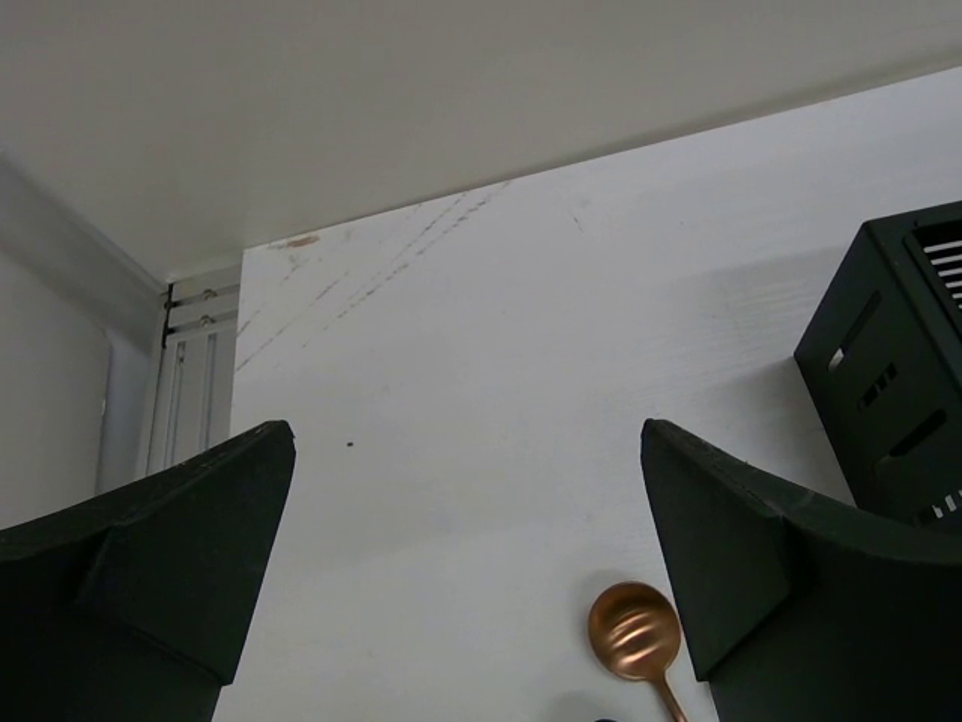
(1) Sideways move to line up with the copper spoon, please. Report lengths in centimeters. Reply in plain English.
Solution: To be in line with the copper spoon, the fingertips should slide 8.4cm to the right.
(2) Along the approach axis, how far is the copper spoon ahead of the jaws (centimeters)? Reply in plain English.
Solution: The forward distance from the fingertips along the gripper's axis to the copper spoon is 0.9cm.
